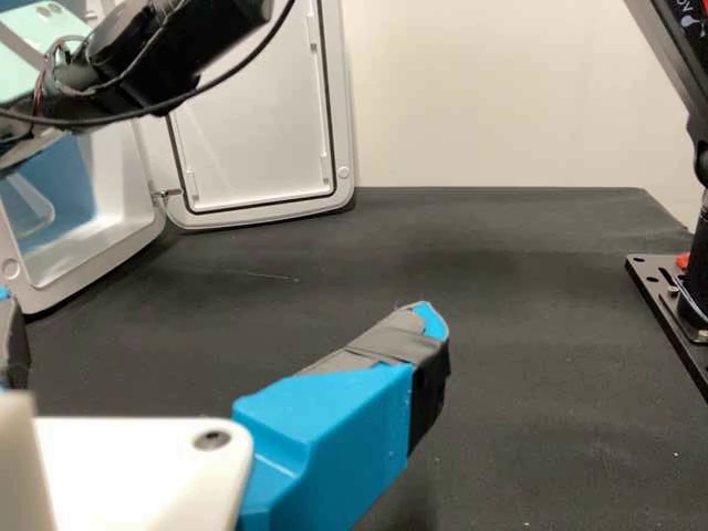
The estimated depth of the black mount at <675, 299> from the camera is 41.7 centimeters.
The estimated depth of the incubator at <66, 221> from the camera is 64.0 centimeters.
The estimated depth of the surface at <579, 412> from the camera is 32.1 centimeters.
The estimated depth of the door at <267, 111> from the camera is 66.2 centimeters.
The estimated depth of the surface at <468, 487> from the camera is 27.3 centimeters.
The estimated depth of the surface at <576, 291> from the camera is 46.6 centimeters.
